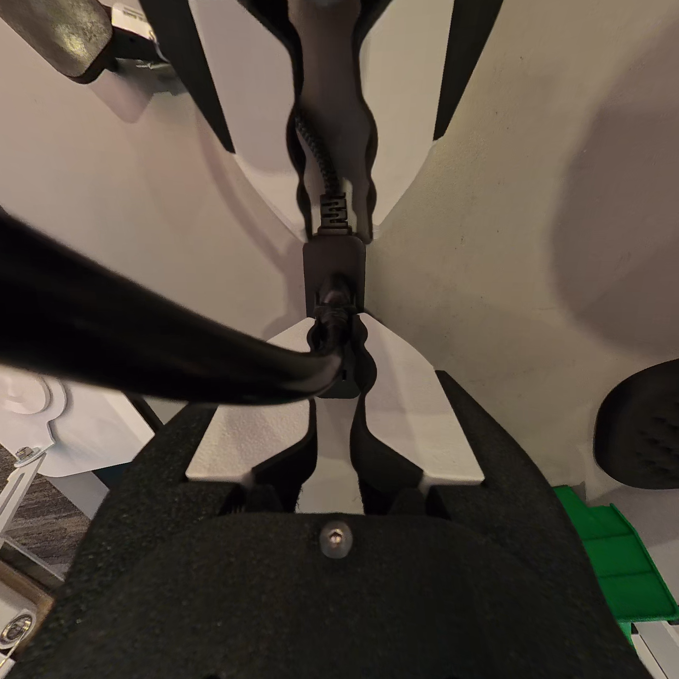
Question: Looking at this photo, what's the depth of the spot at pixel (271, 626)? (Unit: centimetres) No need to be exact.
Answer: ~4 cm.

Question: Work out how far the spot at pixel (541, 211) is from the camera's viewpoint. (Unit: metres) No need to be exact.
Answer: ~0.17 m.

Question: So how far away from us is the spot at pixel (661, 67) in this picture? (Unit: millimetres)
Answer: ~144 mm.

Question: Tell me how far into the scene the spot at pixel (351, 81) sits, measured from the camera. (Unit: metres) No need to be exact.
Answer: ~0.15 m.

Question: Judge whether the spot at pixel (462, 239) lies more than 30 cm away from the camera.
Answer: No.

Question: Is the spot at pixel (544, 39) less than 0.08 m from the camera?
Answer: No.

